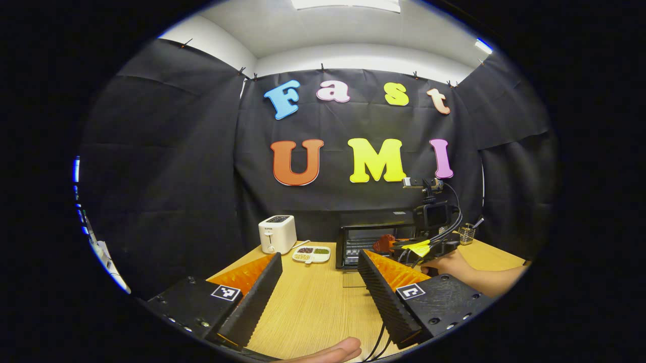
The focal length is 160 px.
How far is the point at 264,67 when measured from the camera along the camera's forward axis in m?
1.053

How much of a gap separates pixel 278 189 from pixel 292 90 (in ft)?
2.573

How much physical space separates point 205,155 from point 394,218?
930 mm

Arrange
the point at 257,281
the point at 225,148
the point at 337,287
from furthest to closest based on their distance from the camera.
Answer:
the point at 225,148, the point at 337,287, the point at 257,281

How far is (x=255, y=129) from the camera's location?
90.4 cm

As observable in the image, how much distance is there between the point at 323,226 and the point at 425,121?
103.9cm

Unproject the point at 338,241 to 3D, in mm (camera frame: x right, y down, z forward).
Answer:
(51, 223, 493)

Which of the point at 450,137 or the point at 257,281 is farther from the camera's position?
the point at 450,137

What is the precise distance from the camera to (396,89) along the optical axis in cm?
92.4

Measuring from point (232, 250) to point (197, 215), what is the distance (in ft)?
1.061

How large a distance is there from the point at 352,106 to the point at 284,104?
17.71 inches

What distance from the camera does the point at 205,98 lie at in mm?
621

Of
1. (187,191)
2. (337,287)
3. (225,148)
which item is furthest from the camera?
(225,148)

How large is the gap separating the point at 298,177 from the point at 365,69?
1.103 metres

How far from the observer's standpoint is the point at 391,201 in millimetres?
869

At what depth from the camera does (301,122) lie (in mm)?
941

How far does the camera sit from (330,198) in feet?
2.939

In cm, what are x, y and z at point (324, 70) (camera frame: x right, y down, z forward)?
(1.7, -96.7, 96.6)

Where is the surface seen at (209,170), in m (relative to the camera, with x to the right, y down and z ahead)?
(-0.585, -0.066, 0.684)

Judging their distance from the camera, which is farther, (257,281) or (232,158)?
(232,158)

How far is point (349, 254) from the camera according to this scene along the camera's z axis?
0.551 metres

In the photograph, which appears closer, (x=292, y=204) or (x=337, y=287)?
(x=337, y=287)

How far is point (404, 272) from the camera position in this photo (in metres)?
0.089
